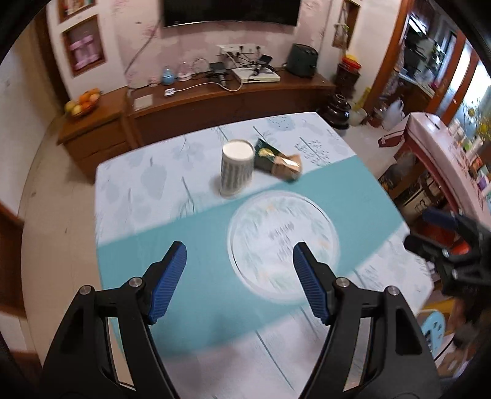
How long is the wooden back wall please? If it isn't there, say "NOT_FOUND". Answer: NOT_FOUND
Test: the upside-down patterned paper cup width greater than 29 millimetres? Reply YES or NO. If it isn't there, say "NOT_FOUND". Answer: YES
